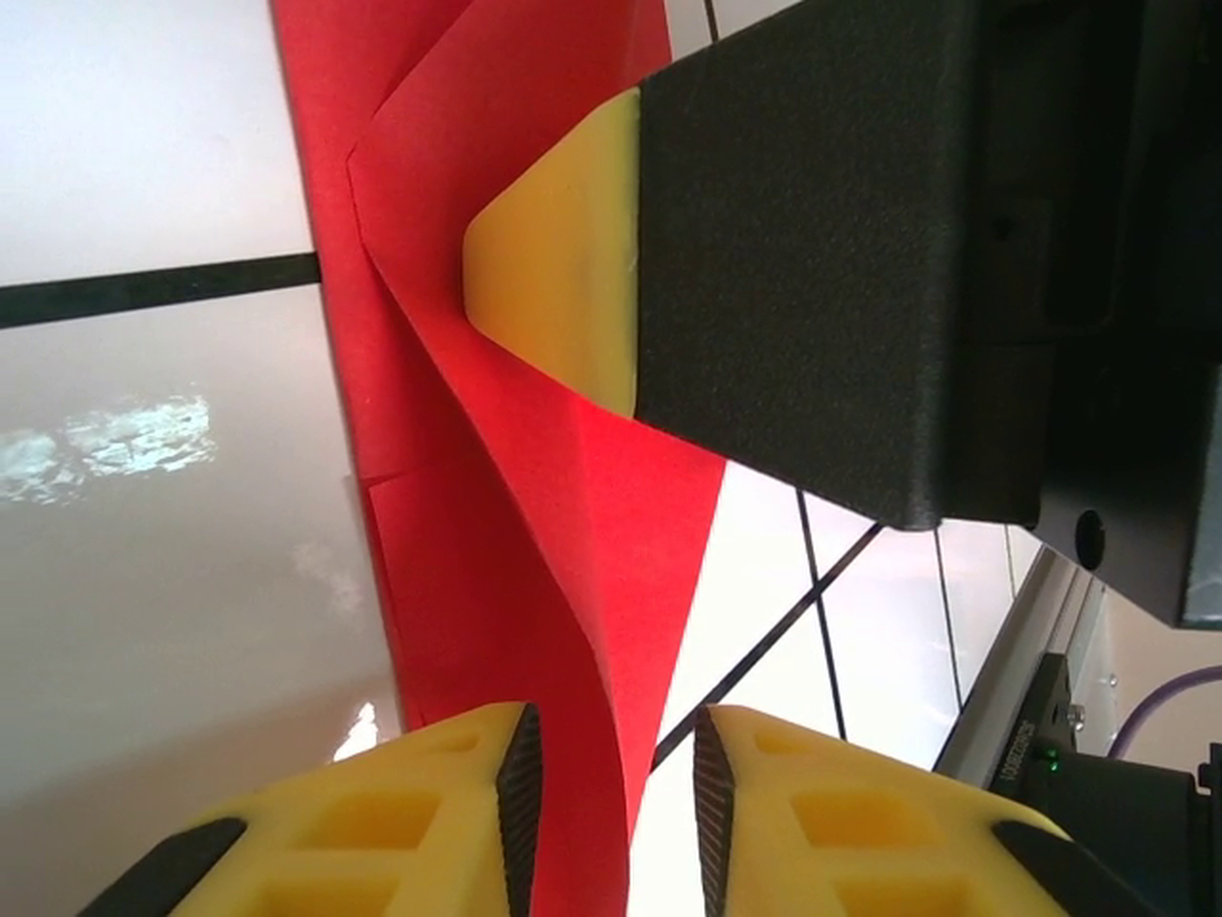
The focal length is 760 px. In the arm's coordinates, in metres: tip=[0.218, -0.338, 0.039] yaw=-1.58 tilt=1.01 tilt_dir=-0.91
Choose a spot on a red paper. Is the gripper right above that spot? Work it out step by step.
Red paper: at (541, 524)
Where the gripper would land: (466, 705)
Offset right in the picture ~ 0.014 m
Offset up in the picture ~ 0.027 m
Picture right, in the arm's axes = (cos(yaw), sin(yaw)) = (cos(-1.58), sin(-1.58)) = (-0.009, -1.000)
Picture up, in the arm's axes = (-sin(yaw), cos(yaw)) = (1.000, -0.009)
Move = offset right * picture right + offset up * picture up = 0.014 * (-0.009, -1.000) + 0.027 * (1.000, -0.009) = (0.027, -0.014) m
Target = tip + move = (0.218, -0.338) + (0.027, -0.014) = (0.245, -0.352) m
Distance to move = sqrt(0.027**2 + (-0.014)**2) = 0.030 m
Lined up (within 0.02 m)? 0.030 >= 0.02, so no
